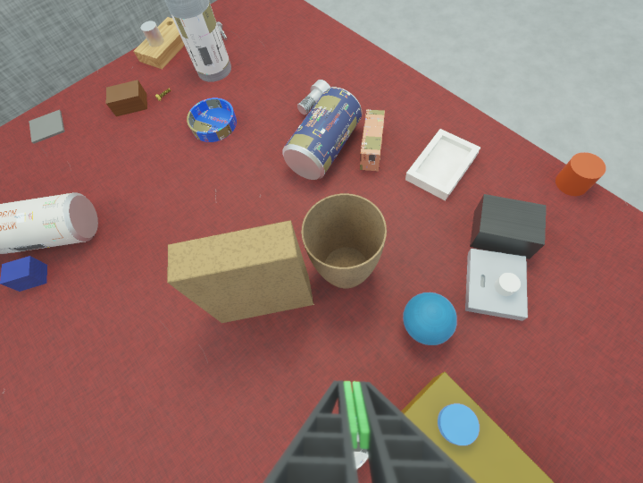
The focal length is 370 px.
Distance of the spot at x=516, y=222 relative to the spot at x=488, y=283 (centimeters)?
7.9
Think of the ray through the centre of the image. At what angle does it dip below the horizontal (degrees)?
64
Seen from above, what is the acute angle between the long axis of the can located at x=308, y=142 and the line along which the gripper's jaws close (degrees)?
63
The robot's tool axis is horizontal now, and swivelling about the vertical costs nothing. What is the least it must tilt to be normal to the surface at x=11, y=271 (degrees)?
90
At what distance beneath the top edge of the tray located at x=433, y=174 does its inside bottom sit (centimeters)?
0.8
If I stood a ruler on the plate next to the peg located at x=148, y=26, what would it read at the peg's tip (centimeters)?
3.0
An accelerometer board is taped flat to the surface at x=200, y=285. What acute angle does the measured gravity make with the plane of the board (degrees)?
0
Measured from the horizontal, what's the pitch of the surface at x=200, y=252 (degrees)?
0
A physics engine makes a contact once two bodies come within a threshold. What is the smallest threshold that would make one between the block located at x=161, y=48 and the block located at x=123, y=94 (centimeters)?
6.1
